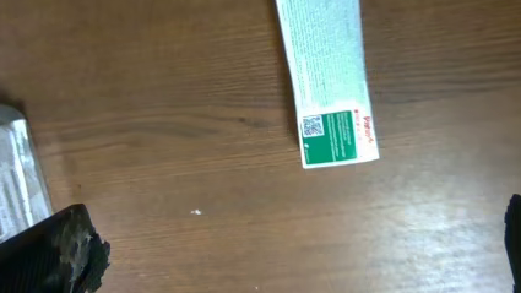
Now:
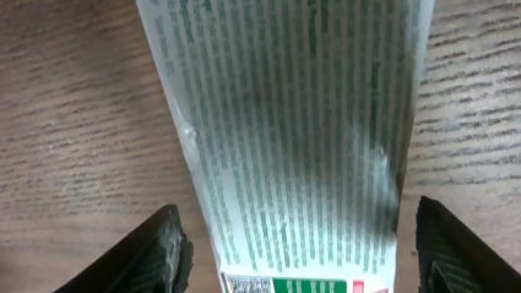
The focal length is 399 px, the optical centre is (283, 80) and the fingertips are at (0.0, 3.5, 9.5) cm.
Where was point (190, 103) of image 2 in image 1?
[290, 30]
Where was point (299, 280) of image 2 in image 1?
[332, 113]
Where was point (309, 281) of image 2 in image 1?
[336, 113]
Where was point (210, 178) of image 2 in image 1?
[296, 60]
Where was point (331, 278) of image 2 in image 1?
[345, 110]
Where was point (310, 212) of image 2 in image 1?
[333, 73]
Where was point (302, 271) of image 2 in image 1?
[332, 107]
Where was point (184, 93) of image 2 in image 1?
[289, 27]
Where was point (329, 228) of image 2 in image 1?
[341, 80]
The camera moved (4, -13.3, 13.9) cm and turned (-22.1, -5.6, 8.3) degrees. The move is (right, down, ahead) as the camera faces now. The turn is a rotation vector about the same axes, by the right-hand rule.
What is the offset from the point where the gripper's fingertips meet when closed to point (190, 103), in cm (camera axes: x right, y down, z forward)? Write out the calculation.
Match in image 1: (290, 30)
Lens distortion: small
Corrected for the turn = (290, 30) rotated by (22.1, 5.6, -8.3) degrees = (313, -148)
Parallax in y = -148 - 103 = -251 px
Pixels from centre = -148 - 80 = -228 px
Depth = (focal length · move down - pixels from centre · move ahead) / parallax = (399 · (-13.3) - (-228) · 13.9) / (-251) = (-5306.7 - (-3169.2)) / (-251) = -2137.5 / (-251) = 8.5 cm
Right of the camera = (x - centre x) · depth / focal length = (190 - 283) · 8.5 / 399 = -2.0 cm
Down from the camera = (y - centre y) · depth / focal length = (103 - 80) · 8.5 / 399 = 0.5 cm
Offset = (right, down, depth) - fingertips = (-2.0, 0.5, 8.5) - (0.0, 3.5, 9.5) = (-2.0, -3.0, -1.0) cm
Would the fingertips close on that exact spot? no
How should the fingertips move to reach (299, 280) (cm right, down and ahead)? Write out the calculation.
Match in image 1: (332, 113)
Lens distortion: small
Corrected for the turn = (332, 113) rotated by (22.1, 5.6, -8.3) degrees = (369, -56)
Parallax in y = -56 - 280 = -336 px
Pixels from centre = -56 - 80 = -136 px
Depth = (focal length · move down - pixels from centre · move ahead) / parallax = (399 · (-13.3) - (-136) · 13.9) / (-336) = (-5306.7 - (-1890.4)) / (-336) = -3416.3 / (-336) = 10.2 cm
Right of the camera = (x - centre x) · depth / focal length = (299 - 283) · 10.2 / 399 = 0.4 cm
Down from the camera = (y - centre y) · depth / focal length = (280 - 80) · 10.2 / 399 = 5.1 cm
Offset = (right, down, depth) - fingertips = (0.4, 5.1, 10.2) - (0.0, 3.5, 9.5) = (0.4, 1.6, 0.7) cm
Would the fingertips close on that exact spot? no
